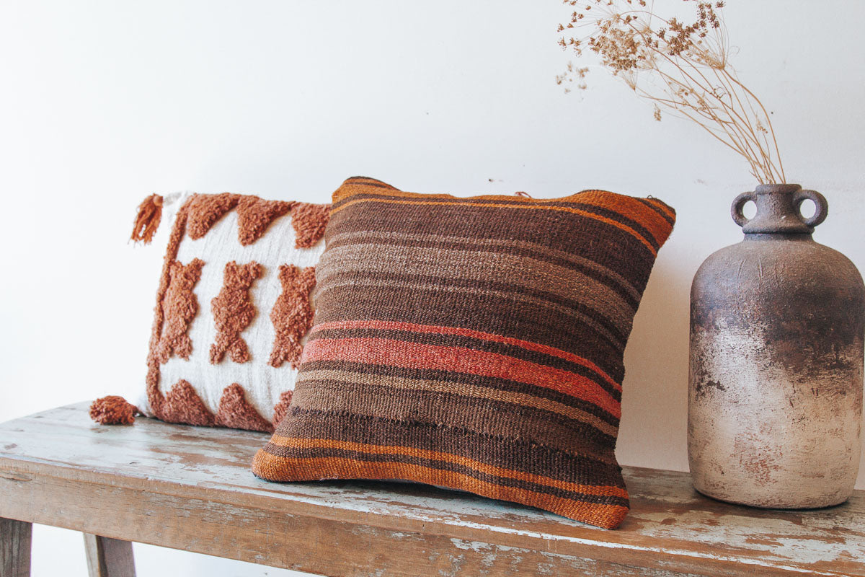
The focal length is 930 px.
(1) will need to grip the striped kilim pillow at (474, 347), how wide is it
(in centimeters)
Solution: Around 39.5 cm.
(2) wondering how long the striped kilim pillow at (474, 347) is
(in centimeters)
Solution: Around 57.0 cm.
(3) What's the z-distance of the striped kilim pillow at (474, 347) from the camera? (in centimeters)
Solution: Around 107.4 cm.
